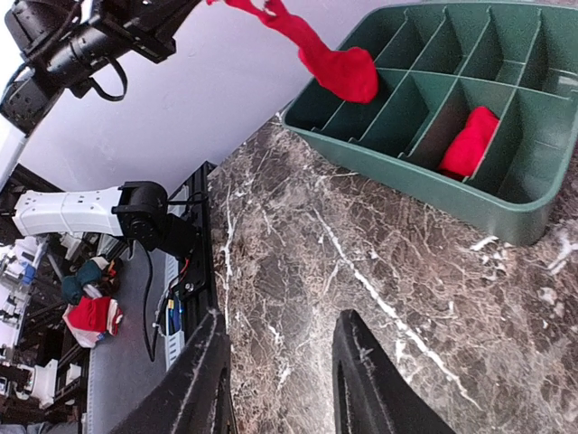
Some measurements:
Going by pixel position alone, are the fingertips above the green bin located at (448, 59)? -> No
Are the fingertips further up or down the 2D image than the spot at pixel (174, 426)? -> Up
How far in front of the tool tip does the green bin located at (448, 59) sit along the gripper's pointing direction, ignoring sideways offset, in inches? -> 12.1 inches
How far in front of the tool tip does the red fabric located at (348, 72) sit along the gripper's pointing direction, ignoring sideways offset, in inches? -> 10.9 inches
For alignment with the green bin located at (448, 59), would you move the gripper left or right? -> Right
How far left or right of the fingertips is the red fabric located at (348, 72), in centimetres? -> 6.5 centimetres right
